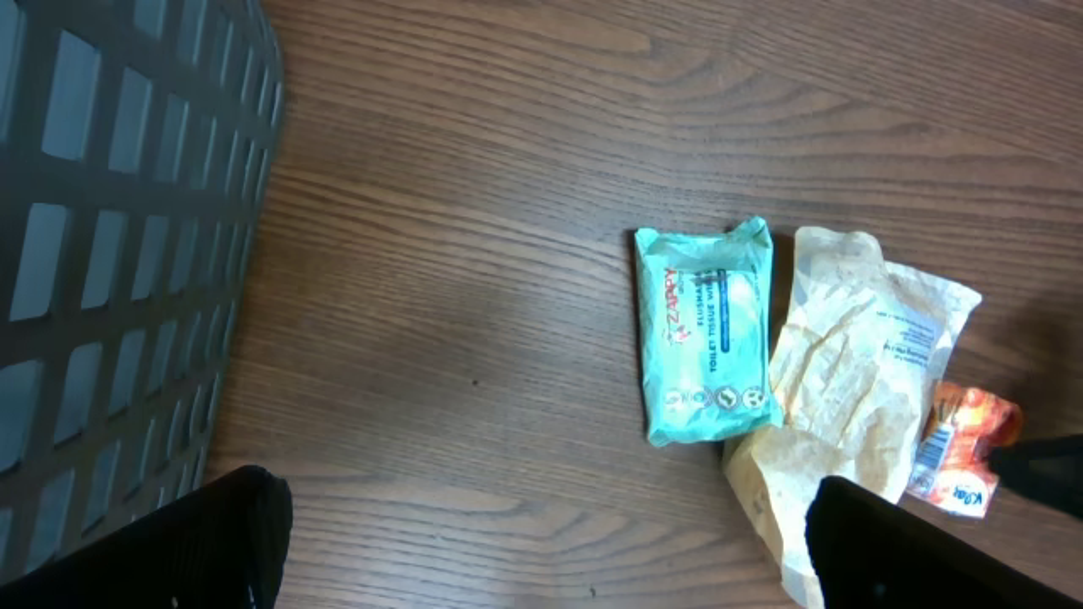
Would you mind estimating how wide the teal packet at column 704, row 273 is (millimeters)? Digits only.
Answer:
69
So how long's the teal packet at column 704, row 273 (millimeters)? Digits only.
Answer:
118
